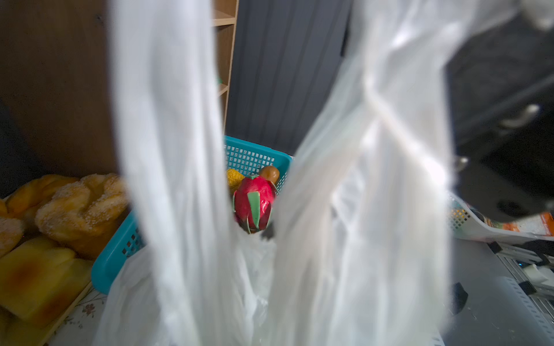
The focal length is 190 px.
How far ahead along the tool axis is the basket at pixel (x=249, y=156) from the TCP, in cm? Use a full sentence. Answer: Depth-wise, along the approach, the basket at pixel (x=249, y=156) lies in front of the fingers by 41.6 centimetres.
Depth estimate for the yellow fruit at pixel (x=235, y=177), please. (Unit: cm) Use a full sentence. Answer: The yellow fruit at pixel (x=235, y=177) lies at roughly 45.5 centimetres from the camera.
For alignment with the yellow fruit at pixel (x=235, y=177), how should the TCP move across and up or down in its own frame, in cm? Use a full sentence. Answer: The sideways and vertical offset from the gripper's axis to the yellow fruit at pixel (x=235, y=177) is 9.2 centimetres to the left and 12.4 centimetres down.
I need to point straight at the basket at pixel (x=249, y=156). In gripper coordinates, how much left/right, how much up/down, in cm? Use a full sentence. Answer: The sideways and vertical offset from the gripper's axis to the basket at pixel (x=249, y=156) is 6.8 centimetres to the left and 10.5 centimetres down.
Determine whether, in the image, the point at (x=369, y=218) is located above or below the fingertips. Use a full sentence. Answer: The point at (x=369, y=218) appears above the fingertips in the image.
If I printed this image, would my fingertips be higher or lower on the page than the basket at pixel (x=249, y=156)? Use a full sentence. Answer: The fingertips are lower in the image.
